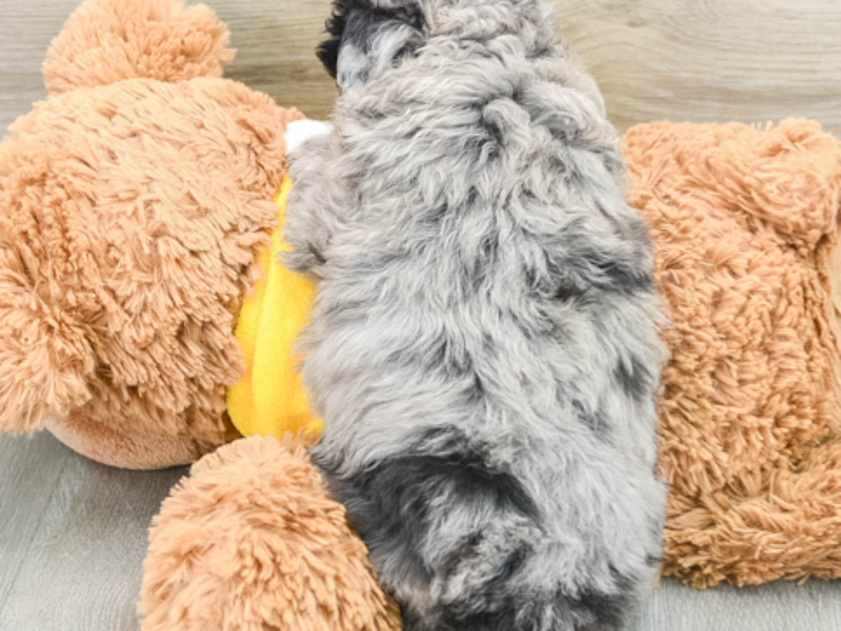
- measured depth of the yellow fabric shirt: 65.9cm
- the brown teddy bear camera distance: 67.2cm
